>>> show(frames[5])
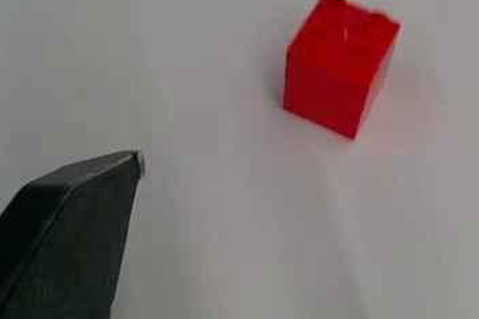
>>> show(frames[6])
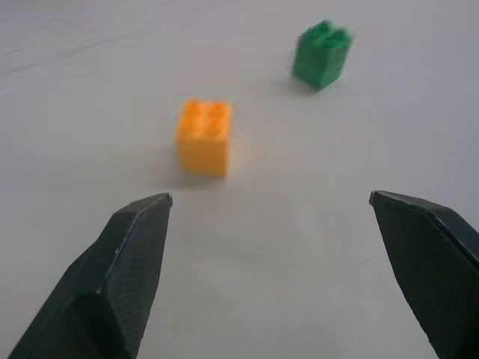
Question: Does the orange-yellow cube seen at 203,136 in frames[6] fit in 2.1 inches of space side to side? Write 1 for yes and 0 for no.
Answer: 1

